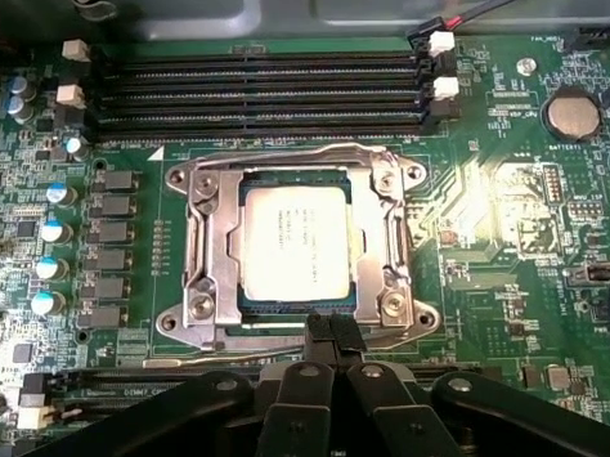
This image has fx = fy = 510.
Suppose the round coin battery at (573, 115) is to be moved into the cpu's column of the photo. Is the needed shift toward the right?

No.

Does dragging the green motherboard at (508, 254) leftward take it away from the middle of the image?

No.

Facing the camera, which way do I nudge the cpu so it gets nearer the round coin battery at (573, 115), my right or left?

Left.

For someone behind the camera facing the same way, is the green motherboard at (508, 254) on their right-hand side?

Yes.

